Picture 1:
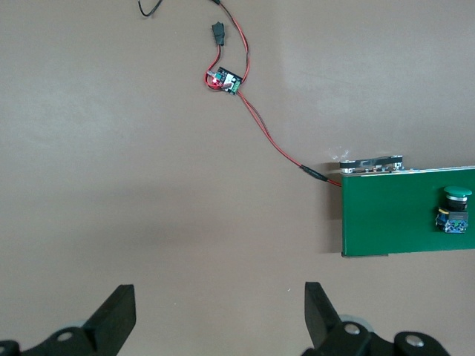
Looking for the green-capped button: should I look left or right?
Right
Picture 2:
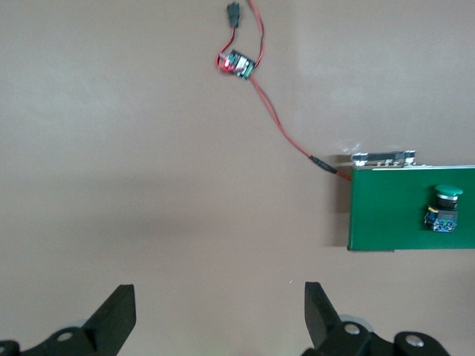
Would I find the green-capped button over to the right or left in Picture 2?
Right
